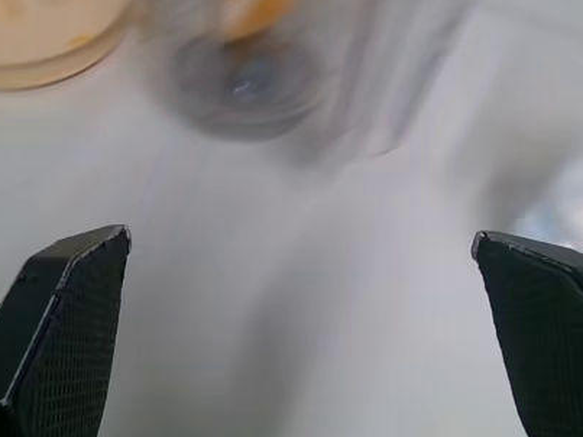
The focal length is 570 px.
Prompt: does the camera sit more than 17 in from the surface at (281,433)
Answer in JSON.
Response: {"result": false}

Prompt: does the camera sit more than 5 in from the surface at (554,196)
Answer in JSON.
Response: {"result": true}

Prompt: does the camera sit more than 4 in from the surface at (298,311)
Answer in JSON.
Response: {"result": true}

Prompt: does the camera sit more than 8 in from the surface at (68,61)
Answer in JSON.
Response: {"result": true}

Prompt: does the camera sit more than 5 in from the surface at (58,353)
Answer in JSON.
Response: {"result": false}

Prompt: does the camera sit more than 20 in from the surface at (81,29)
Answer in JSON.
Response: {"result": false}

